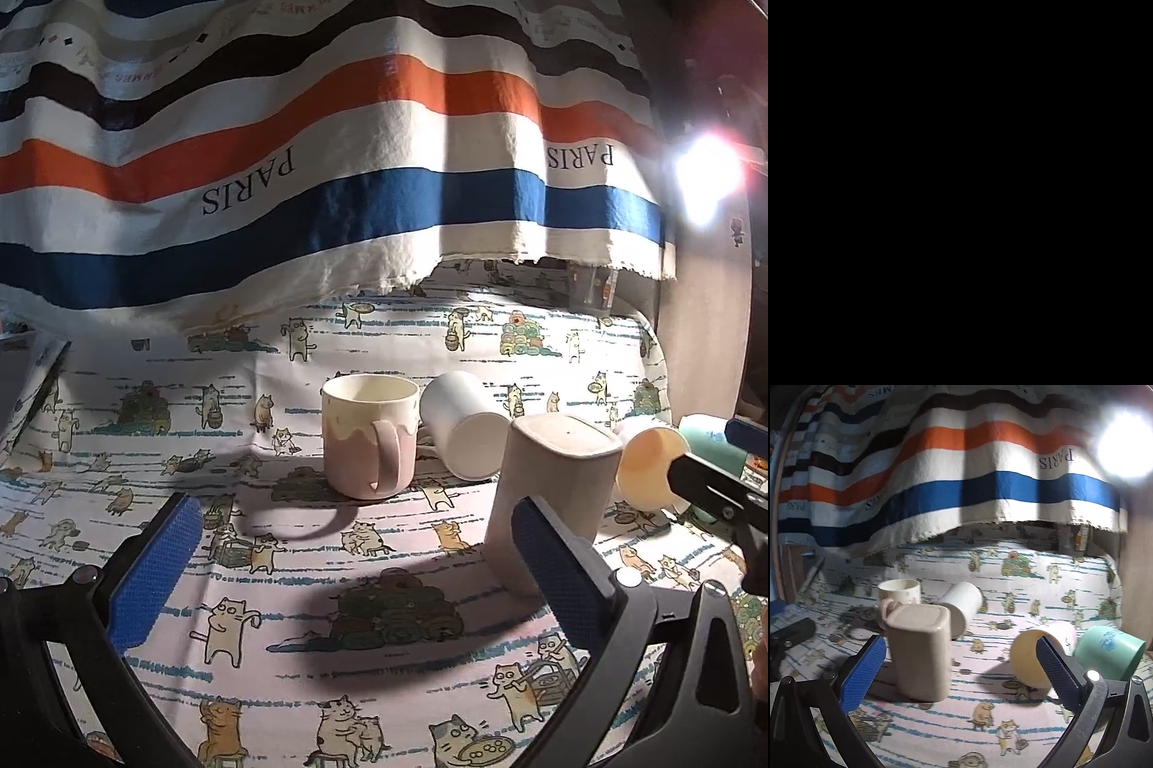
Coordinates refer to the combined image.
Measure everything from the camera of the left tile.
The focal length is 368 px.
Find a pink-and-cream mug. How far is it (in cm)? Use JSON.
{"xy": [370, 436], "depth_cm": 27.3}
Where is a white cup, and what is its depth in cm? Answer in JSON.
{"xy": [463, 425], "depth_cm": 30.7}
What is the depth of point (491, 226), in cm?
36.7
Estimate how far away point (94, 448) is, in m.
0.367
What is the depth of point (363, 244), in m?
0.307
